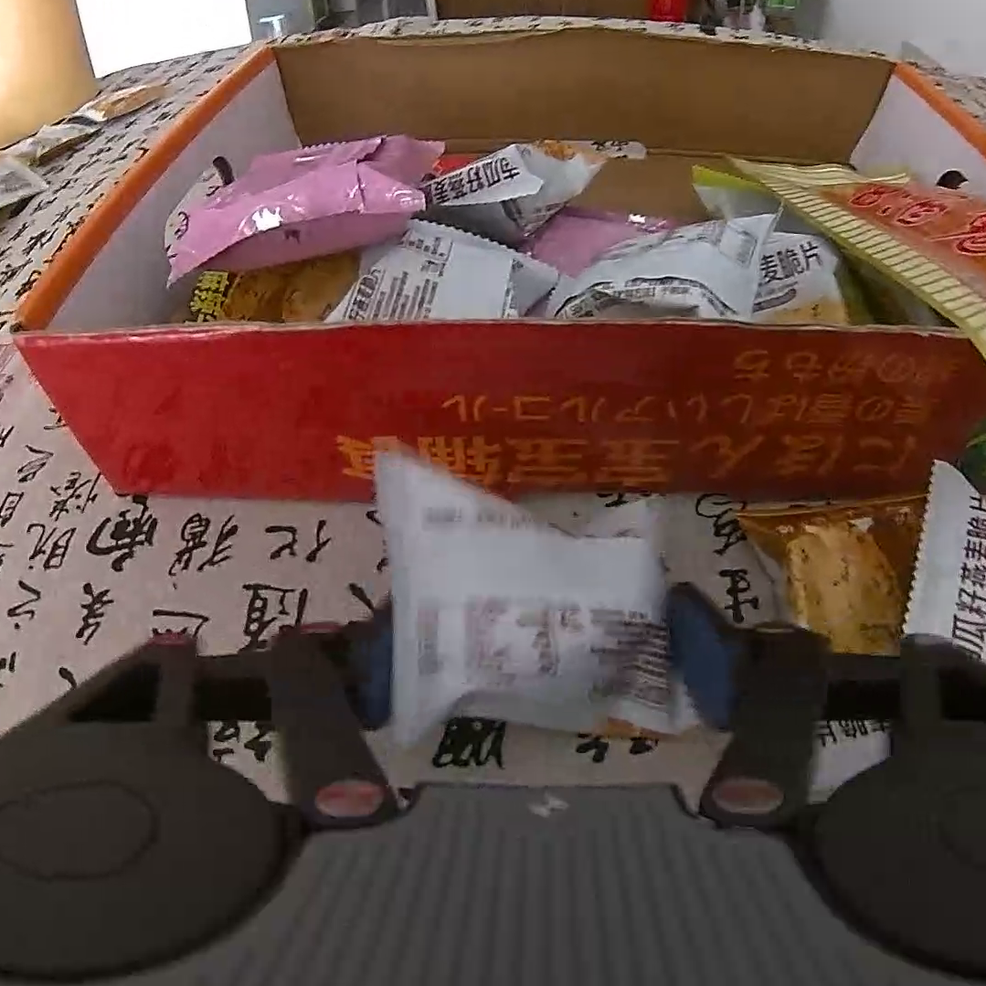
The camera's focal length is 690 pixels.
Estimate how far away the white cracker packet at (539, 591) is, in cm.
14.8
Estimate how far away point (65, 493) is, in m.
0.19
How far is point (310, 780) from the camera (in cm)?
6.1
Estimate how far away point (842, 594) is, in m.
0.15
